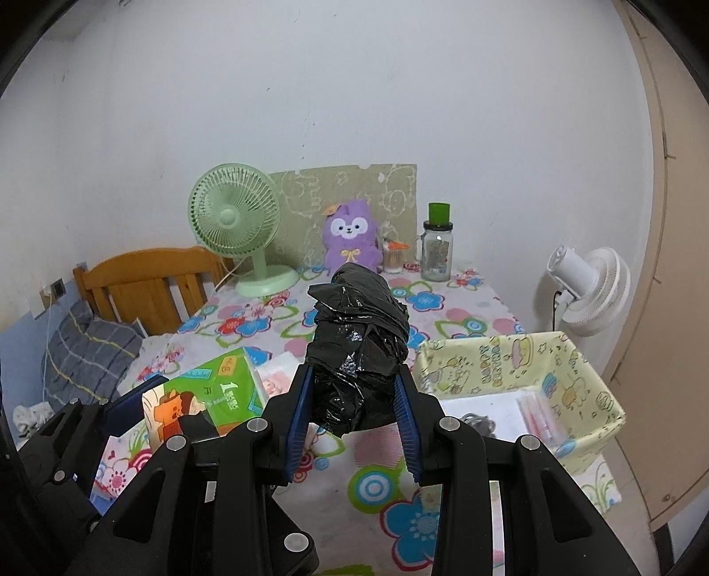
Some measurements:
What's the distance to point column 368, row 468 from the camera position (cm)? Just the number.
25.0
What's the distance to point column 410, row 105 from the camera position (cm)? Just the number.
56.3
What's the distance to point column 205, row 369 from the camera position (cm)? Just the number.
13.0
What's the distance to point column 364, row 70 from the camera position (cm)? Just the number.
52.1
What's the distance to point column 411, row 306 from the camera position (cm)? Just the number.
54.6
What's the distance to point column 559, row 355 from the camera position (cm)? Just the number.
25.8
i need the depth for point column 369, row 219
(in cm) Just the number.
66.6
